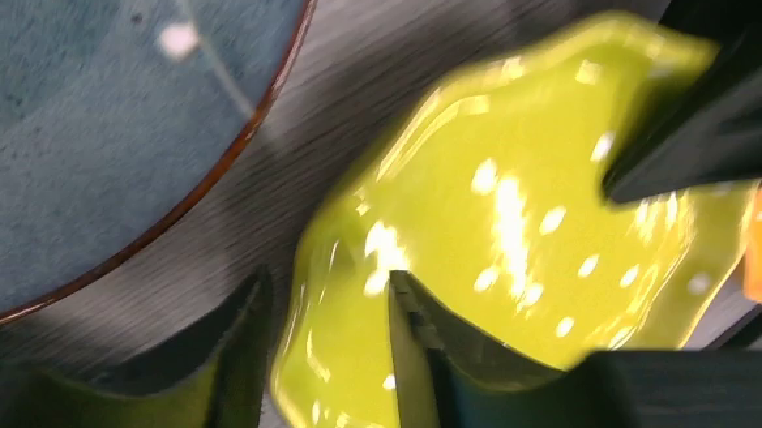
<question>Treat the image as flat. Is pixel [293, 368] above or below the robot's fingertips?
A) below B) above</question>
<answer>A</answer>
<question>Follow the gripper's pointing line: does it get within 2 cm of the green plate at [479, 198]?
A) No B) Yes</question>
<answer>A</answer>
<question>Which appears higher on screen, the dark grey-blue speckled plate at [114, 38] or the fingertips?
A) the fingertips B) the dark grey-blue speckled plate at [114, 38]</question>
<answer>B</answer>
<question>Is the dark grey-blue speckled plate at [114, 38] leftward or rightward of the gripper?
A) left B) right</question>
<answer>A</answer>
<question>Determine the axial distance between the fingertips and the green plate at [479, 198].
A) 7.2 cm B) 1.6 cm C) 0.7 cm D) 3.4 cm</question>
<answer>D</answer>
